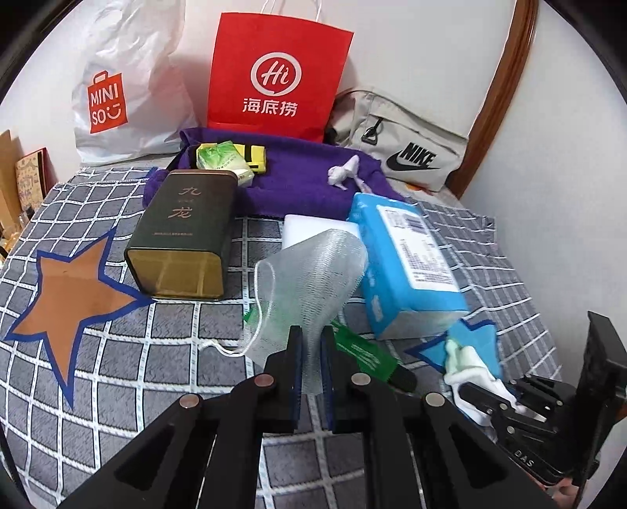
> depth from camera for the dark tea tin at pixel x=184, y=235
6.0 inches.
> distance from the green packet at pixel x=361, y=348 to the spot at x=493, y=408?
5.2 inches.
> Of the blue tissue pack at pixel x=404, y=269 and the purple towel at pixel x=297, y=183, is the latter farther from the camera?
Yes.
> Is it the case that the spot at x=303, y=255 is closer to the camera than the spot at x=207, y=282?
Yes.
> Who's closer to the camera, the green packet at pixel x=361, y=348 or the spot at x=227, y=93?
The green packet at pixel x=361, y=348.
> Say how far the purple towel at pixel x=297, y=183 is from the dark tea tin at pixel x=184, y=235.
9.1 inches.
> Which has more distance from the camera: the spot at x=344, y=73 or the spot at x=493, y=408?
The spot at x=344, y=73.
